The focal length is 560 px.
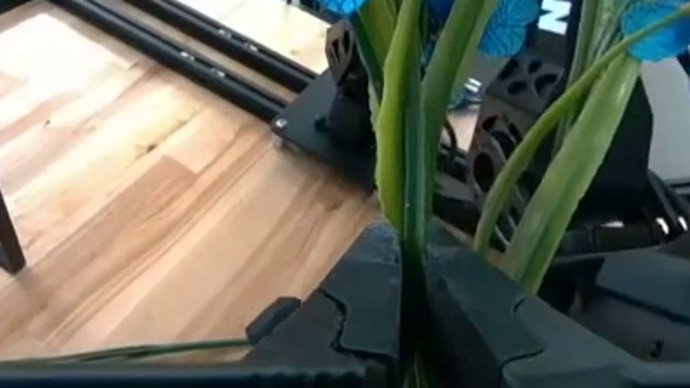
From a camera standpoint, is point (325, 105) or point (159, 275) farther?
point (325, 105)

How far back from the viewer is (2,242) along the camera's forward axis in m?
0.363

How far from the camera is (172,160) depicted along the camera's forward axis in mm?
477

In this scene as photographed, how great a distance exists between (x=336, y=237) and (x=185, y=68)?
22.6 cm

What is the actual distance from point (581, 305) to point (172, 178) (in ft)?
1.106

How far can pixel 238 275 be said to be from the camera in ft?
1.392

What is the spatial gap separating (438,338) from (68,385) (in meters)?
0.061

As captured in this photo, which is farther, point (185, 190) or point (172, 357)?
point (185, 190)

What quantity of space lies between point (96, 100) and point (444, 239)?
18.76 inches

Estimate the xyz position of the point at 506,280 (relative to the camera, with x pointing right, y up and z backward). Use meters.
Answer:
(0.023, -0.012, -0.080)

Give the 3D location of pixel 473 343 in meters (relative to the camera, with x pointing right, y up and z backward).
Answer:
(0.016, -0.018, -0.070)

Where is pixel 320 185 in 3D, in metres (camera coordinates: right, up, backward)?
(-0.021, 0.008, -0.493)

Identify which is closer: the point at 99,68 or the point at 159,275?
the point at 159,275

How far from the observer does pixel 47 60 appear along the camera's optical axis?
0.516 metres

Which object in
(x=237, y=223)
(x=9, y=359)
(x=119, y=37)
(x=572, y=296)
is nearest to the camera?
(x=572, y=296)

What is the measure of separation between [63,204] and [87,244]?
4.2 centimetres

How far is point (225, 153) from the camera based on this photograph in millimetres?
495

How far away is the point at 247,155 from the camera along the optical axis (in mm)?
498

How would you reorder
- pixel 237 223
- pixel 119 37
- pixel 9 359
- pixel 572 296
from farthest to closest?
pixel 119 37 → pixel 237 223 → pixel 9 359 → pixel 572 296

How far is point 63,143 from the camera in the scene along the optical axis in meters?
0.464

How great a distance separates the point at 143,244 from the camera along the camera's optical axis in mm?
424

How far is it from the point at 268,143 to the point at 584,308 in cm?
33.6

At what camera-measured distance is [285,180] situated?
0.490 meters
